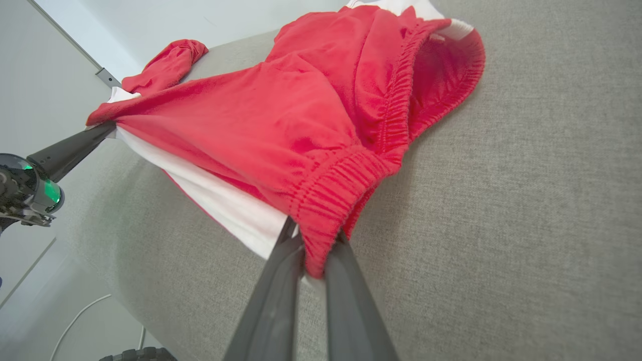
sensor-to-point at 344,262 distance	3 inches
the point at 104,40 depth estimate	38 inches
the point at 471,277 camera depth	5 inches
the point at 583,58 distance to camera	6 inches
estimated depth of the point at 546,95	6 inches
the point at 209,342 to the point at 471,277 straight line	6 inches
